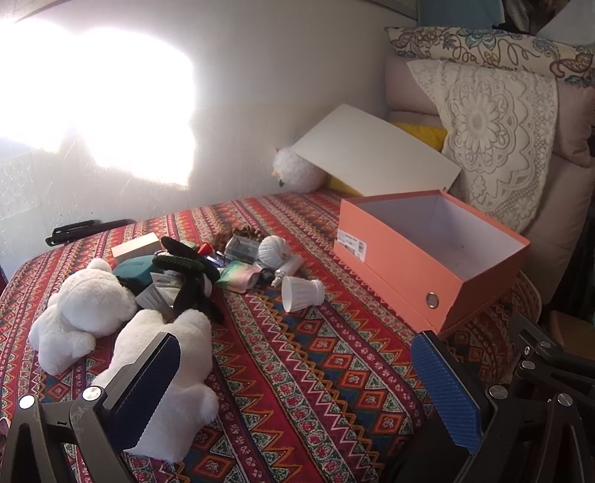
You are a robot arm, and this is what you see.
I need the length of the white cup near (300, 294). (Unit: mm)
76 mm.
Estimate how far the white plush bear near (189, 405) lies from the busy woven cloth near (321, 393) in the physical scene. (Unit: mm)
171 mm.
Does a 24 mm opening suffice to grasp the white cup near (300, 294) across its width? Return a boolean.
False
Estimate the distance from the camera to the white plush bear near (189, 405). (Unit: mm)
202 mm.
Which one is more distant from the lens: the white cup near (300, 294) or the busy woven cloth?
The white cup.
